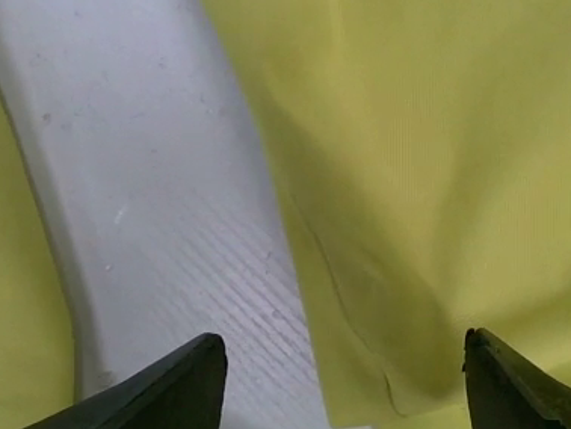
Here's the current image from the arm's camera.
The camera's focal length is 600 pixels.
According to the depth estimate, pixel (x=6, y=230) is 19.4 centimeters from the camera.
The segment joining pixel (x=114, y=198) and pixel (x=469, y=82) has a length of 11.9 centimeters.
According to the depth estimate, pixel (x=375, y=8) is 17.4 centimeters from the camera.
